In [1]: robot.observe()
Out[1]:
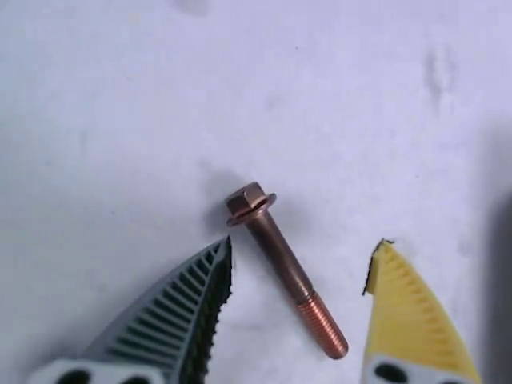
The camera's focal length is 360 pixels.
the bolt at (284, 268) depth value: 132 mm.
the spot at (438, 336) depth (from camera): 88 mm.
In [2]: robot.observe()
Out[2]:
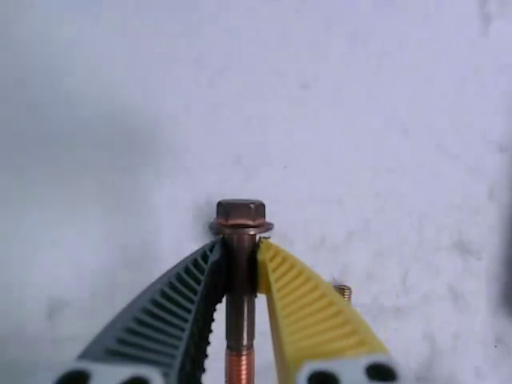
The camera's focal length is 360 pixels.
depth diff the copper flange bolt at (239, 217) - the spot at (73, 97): -65 mm.
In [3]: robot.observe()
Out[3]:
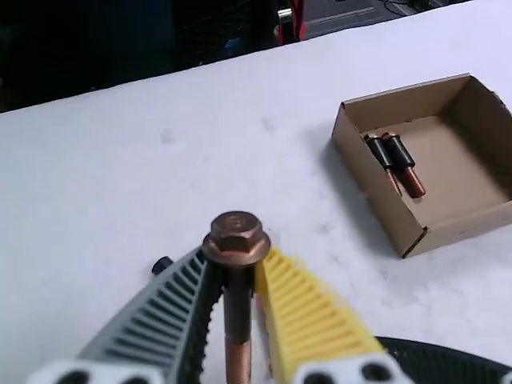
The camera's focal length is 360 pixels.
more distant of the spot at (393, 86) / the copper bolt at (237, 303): The spot at (393, 86).
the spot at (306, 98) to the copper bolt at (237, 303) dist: 353 mm.
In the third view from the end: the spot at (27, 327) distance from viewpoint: 121 mm.
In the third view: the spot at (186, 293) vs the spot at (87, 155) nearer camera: The spot at (186, 293).
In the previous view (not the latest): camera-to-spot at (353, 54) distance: 194 mm.
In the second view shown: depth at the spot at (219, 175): 195 mm.
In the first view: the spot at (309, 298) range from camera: 133 mm.
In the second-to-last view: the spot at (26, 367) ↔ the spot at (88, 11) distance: 193 mm.
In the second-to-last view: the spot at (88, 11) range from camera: 182 mm.
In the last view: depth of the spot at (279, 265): 110 mm.
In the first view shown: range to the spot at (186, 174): 136 mm.
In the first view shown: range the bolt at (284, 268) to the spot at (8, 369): 98 mm.
